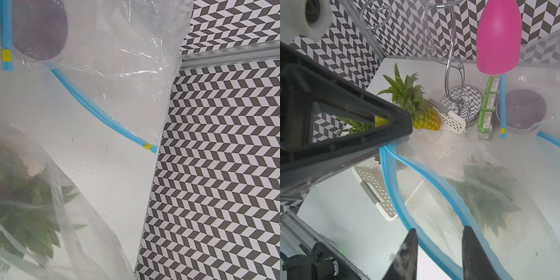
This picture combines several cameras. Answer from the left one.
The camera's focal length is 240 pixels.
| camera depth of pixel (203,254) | 27.2 inches |
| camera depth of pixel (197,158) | 29.8 inches |
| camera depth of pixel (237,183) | 26.9 inches |
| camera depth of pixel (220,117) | 29.3 inches |
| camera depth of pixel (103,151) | 21.9 inches |
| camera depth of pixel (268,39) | 26.9 inches |
